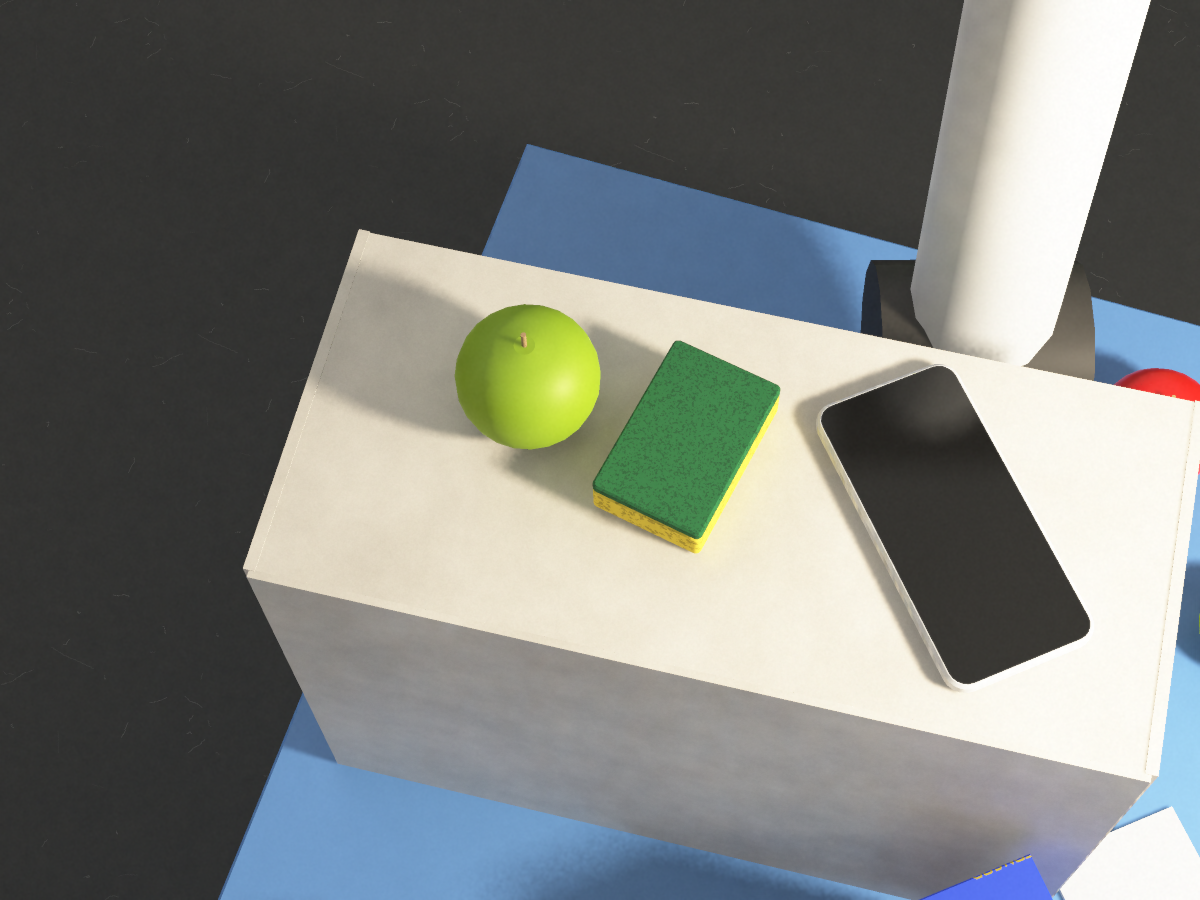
the phone at (953, 528) distance from lens: 93.4 centimeters
depth to the sponge at (686, 446): 93.6 centimeters
the surface at (938, 401) range from camera: 96.2 centimeters
farther item, the surface at (590, 189) vs the surface at (618, 799): The surface at (590, 189)
closer one (the surface at (959, 869), the surface at (52, 402)): The surface at (959, 869)
camera proximity the surface at (652, 642) vs the surface at (419, 59): The surface at (652, 642)
